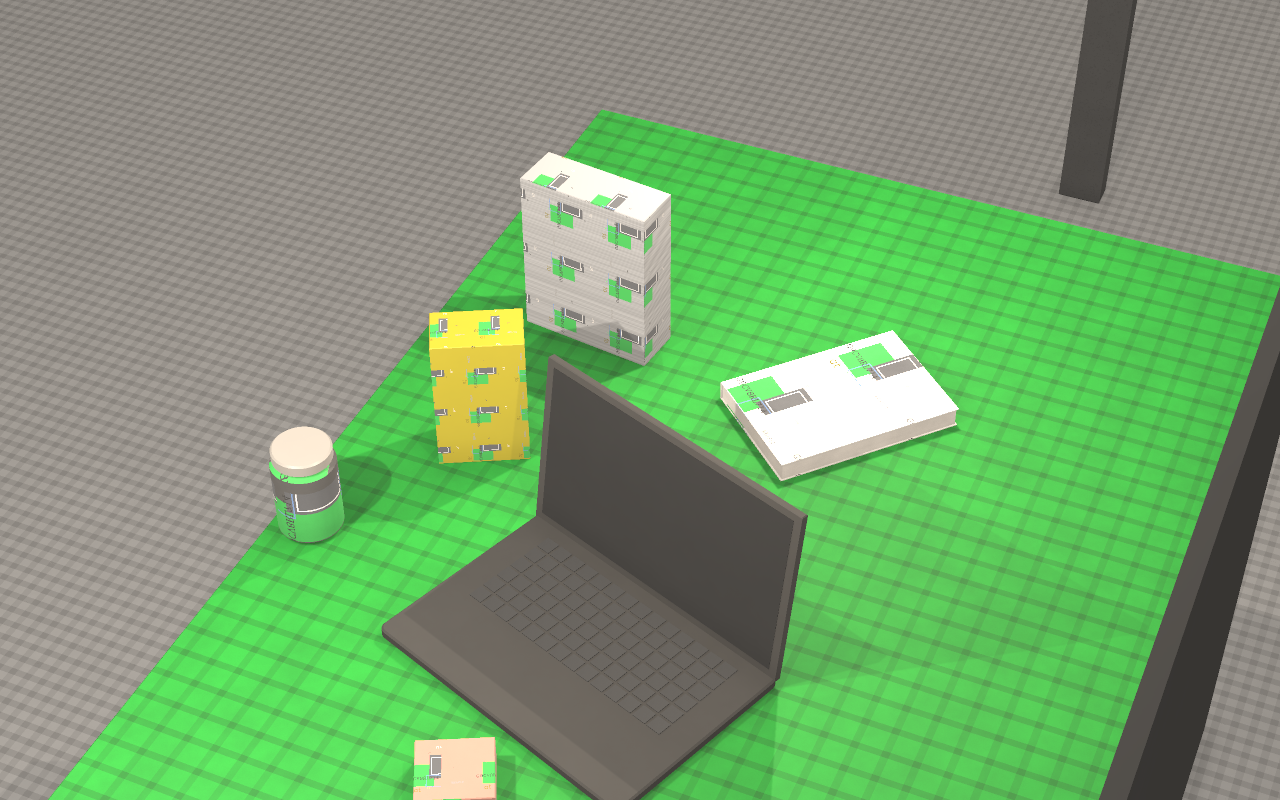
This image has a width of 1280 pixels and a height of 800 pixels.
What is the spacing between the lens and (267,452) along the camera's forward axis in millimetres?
3594

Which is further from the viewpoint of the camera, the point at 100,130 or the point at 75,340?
the point at 100,130

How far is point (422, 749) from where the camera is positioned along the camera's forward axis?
80.05 inches

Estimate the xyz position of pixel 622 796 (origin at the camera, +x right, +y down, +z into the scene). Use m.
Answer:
(-0.016, 0.365, 2.011)

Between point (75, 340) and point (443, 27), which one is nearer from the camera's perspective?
point (75, 340)

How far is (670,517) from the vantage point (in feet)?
6.995

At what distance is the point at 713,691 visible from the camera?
2106mm

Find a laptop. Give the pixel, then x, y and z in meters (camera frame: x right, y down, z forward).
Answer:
(617, 599), at (-0.023, 0.200, 2.197)

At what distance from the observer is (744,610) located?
2107mm

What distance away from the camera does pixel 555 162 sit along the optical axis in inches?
95.75

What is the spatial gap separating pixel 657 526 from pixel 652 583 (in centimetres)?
7.2

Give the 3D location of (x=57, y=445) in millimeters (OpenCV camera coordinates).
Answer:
(-961, 75, 3608)

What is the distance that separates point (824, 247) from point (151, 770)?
1052 millimetres

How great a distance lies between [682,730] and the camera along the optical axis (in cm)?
207.0

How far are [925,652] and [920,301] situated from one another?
0.553 m

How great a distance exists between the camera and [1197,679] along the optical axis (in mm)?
2389

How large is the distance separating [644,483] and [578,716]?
0.773 feet

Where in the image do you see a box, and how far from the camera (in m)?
(597, 257), 2.420 m

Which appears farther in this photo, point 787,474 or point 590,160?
point 590,160
